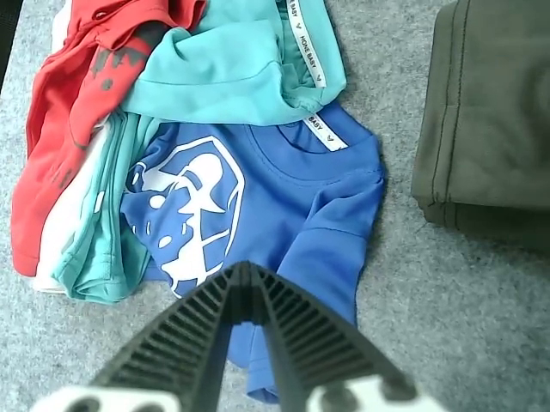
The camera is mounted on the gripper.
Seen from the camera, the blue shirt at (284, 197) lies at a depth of 0.270 m.
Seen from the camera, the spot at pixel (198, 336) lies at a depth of 0.095 m.
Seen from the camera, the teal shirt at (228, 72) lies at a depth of 0.274 m.
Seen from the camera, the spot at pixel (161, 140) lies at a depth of 0.312 m.
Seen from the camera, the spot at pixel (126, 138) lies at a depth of 0.297 m.
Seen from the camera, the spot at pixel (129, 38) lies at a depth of 0.289 m.
